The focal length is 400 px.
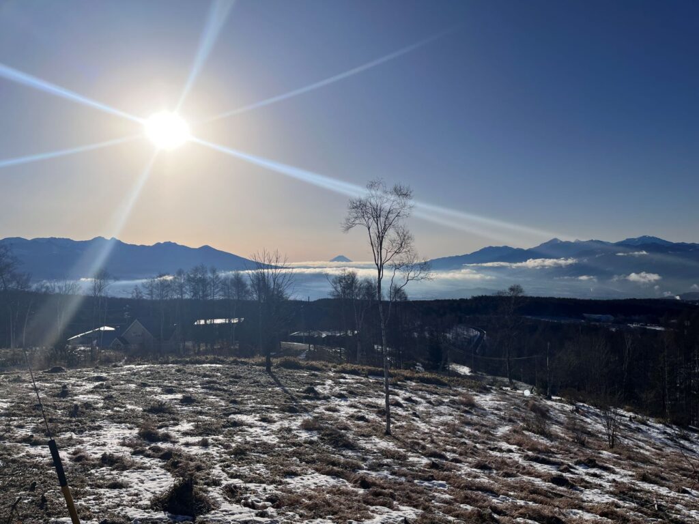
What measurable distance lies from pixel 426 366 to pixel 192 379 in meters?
45.1

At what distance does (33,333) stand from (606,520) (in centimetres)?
7237

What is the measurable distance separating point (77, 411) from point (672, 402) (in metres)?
64.2

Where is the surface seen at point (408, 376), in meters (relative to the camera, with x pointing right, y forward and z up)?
(5.28, 36.09, -10.22)

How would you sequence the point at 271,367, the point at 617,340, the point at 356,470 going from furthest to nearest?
the point at 617,340
the point at 271,367
the point at 356,470

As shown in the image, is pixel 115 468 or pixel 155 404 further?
pixel 155 404

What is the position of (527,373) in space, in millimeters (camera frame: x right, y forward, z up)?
(29733, 67500, -18662)

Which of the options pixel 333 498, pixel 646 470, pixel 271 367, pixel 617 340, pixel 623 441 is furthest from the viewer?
pixel 617 340

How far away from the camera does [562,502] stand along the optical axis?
34.4 feet

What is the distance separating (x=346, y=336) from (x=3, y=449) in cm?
6119

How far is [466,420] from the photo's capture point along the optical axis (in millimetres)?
21859

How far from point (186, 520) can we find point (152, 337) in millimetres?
68338

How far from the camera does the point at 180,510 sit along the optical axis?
7.73 meters

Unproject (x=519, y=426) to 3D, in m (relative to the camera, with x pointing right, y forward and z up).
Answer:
(9.47, 22.45, -9.13)

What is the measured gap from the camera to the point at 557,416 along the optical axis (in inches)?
1110

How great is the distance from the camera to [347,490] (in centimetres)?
991

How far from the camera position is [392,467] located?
12.5 m

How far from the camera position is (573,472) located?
46.3ft

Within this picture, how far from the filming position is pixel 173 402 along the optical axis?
59.1ft

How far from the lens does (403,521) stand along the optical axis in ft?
27.2

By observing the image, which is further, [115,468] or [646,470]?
[646,470]

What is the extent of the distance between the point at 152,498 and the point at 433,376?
106 ft

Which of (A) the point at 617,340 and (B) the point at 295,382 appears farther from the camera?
(A) the point at 617,340
